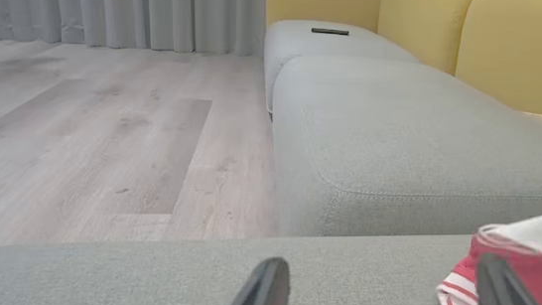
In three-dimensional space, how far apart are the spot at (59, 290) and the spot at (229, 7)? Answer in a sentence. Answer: That's roughly 3.50 metres.
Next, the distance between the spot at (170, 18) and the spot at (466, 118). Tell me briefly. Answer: 3.10 metres or so.
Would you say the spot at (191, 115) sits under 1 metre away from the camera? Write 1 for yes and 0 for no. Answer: 0
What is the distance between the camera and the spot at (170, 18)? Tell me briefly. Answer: Looks like 3.69 metres.
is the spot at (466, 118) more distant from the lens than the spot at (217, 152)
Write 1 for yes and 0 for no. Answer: 0
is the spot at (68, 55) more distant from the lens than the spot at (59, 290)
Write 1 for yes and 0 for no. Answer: 1
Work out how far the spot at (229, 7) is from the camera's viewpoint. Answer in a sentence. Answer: I'd estimate 3.69 metres.
